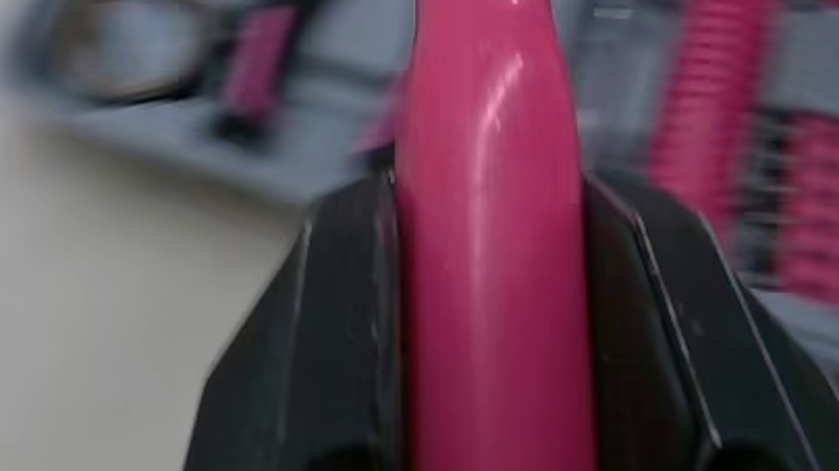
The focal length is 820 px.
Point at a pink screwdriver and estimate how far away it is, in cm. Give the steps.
Position in the image: (497, 260)
Opposite edges: (398, 210), (583, 204)
Size in the image = √((583 − 398)² + (210 − 204)²) = 185 px
True size ≈ 1.9 cm
Depth = focal length × true size / size in the image = 820 × 1.9 / 185 = 8.4 cm
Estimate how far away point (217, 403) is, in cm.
6.2
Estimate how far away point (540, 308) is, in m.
0.08
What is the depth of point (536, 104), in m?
0.09
